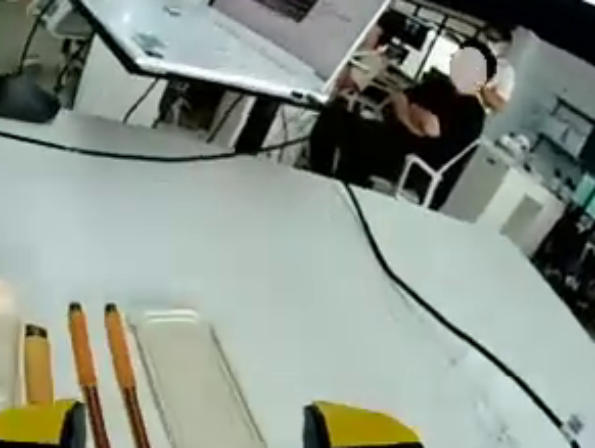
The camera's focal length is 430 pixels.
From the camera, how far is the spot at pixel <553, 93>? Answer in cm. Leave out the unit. 437.4
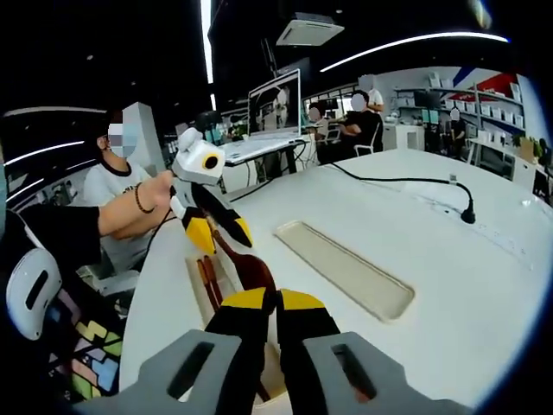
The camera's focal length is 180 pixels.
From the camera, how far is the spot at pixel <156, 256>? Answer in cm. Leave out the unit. 31.0
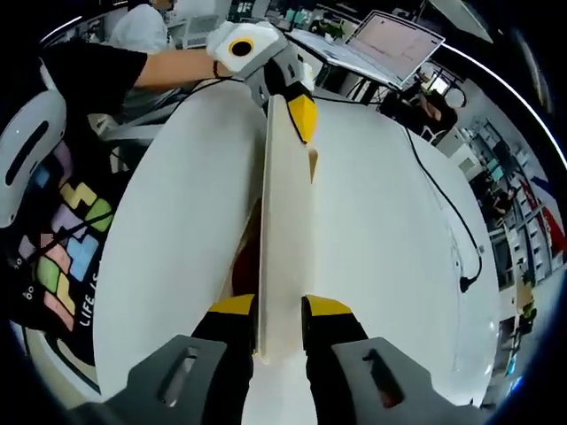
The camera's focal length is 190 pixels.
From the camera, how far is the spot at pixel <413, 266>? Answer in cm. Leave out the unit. 21.7
